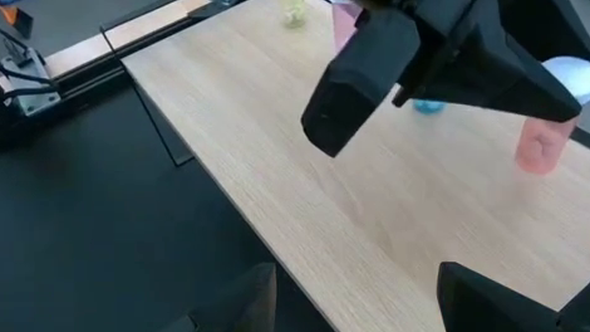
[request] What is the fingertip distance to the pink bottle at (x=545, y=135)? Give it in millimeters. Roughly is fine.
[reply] About 171mm.
